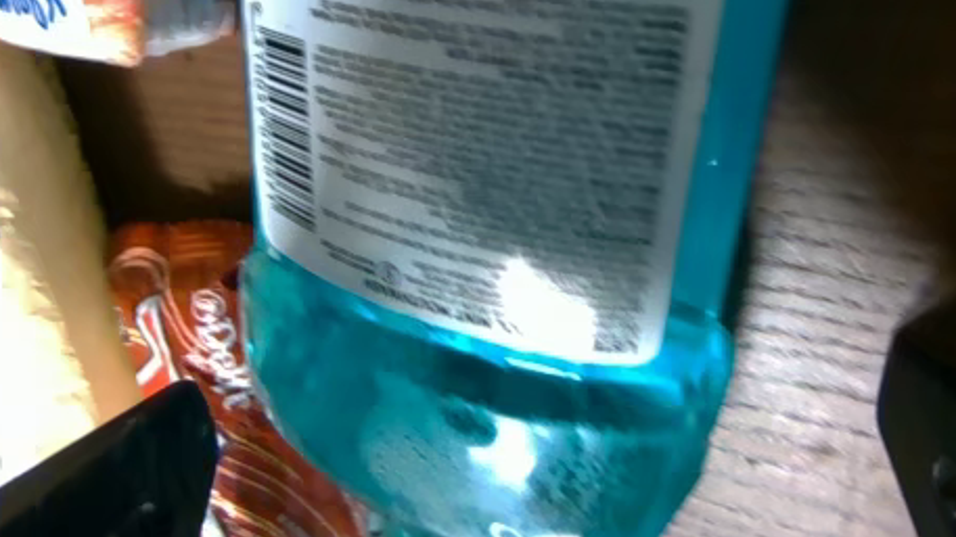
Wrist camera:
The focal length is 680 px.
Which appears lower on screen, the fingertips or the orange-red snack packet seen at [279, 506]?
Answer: the orange-red snack packet seen at [279, 506]
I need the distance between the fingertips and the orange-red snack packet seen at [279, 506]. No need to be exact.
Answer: 3 inches
